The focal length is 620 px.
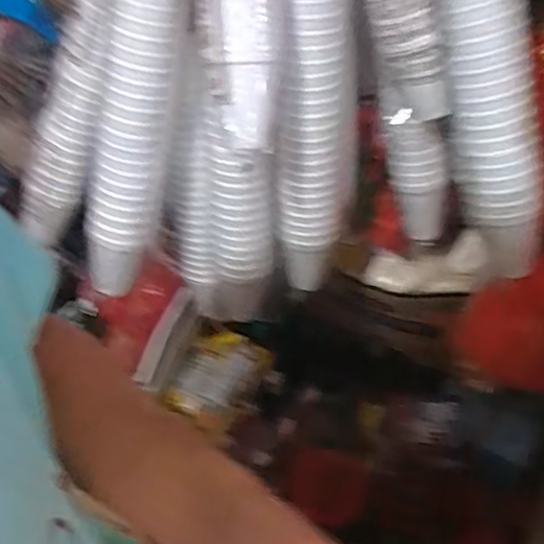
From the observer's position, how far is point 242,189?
761mm

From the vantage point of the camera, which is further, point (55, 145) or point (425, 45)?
point (55, 145)

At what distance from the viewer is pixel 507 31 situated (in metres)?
0.61

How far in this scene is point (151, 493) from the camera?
33.7cm

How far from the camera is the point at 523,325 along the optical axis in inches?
30.06

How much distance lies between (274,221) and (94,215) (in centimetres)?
22.6

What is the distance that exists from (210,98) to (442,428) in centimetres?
63.4

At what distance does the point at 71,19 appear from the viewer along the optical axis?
718mm

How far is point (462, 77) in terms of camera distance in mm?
658

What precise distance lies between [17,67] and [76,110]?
8.32 inches

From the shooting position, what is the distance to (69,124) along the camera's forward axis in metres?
0.77

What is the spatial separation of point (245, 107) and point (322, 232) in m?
0.23

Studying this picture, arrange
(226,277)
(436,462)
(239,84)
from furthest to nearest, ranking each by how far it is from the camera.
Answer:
(436,462) > (226,277) > (239,84)

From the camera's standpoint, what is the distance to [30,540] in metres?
0.26

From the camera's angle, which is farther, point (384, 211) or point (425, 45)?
point (384, 211)

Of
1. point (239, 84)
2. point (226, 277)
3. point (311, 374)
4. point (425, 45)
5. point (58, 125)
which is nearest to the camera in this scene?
point (239, 84)

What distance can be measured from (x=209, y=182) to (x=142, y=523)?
520 millimetres

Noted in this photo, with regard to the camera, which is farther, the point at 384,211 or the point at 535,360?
the point at 384,211

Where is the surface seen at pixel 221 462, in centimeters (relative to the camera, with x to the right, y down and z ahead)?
(-2.8, 10.6, 33.9)

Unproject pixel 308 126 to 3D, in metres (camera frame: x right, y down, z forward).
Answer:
(0.041, -0.165, 0.704)

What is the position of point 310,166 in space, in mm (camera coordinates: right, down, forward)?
(47, -128, 751)

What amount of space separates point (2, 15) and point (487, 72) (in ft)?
2.17

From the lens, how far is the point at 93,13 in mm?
703
